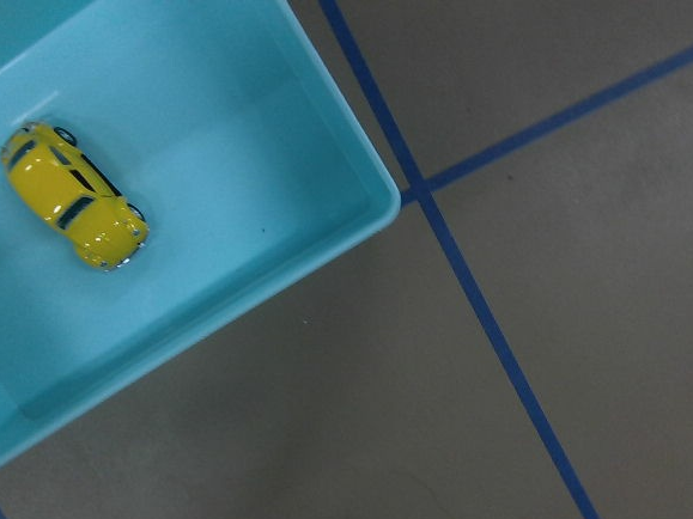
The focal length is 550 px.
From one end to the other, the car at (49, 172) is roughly 0.112 m.
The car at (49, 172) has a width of 0.049 m.
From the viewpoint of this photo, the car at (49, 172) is 0.357 m away.
